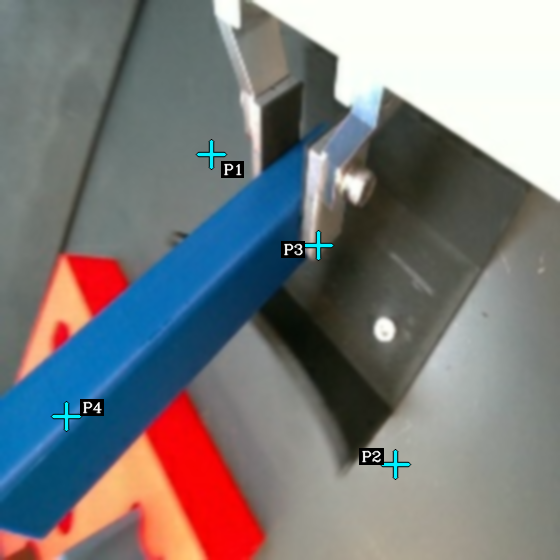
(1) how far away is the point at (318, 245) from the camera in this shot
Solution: Around 13.7 centimeters
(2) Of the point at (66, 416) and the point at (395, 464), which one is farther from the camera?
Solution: The point at (395, 464)
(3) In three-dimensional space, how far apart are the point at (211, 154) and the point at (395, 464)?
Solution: Around 20.6 centimeters
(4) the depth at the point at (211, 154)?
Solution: Around 26.7 centimeters
